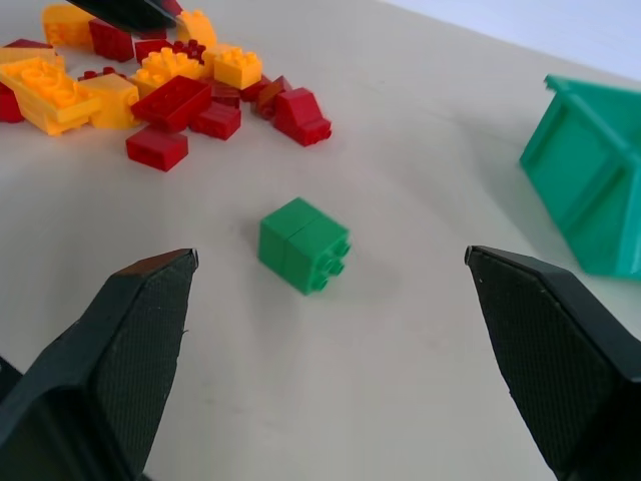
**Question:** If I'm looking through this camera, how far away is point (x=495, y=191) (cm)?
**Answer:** 31.2 centimeters

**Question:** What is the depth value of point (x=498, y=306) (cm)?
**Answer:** 8.7 centimeters

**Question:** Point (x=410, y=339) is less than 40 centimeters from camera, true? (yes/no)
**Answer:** yes

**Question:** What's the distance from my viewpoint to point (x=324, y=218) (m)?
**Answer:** 0.213 meters

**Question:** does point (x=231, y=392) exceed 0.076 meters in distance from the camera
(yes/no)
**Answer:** yes

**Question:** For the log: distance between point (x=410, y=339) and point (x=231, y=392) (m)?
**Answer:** 0.090 meters

